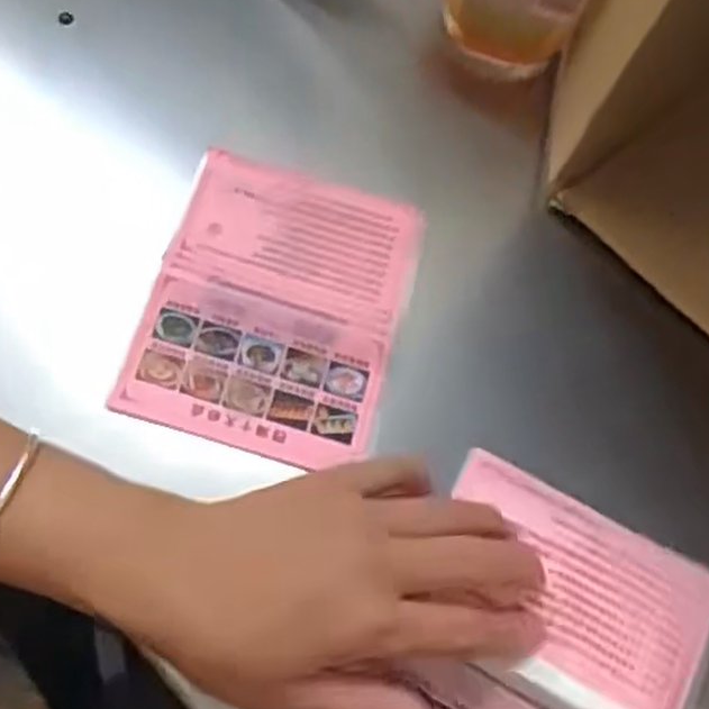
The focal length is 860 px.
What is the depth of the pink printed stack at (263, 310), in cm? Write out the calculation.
Edge pixels: (312, 177), (230, 446)
True size ≈ 13.9 cm
Size in pixels = √((312 − 230)² + (446 − 177)²) = 281 px
Depth = focal length × true size / size in pixels = 860 × 13.9 / 281 = 42.5 cm
